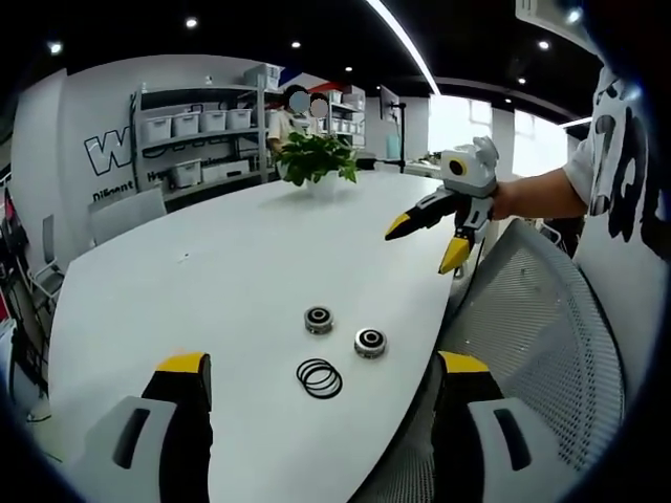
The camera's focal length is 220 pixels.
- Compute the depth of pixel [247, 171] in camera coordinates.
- 2.599 m
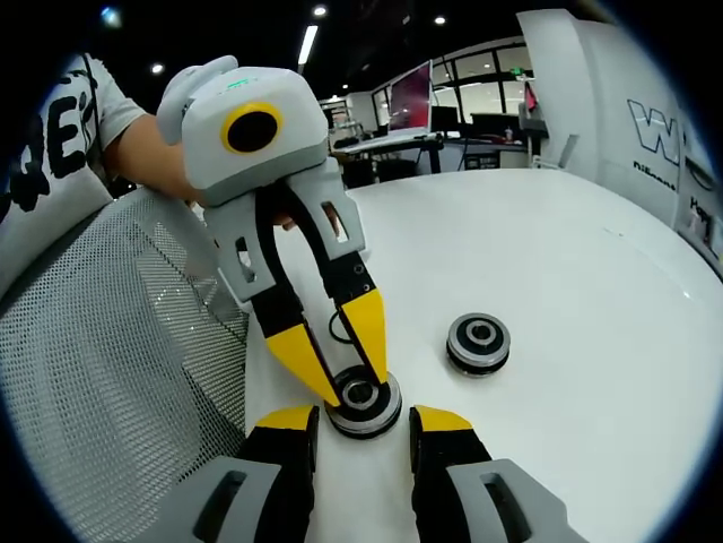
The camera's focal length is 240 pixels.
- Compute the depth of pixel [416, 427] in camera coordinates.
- 0.089 m
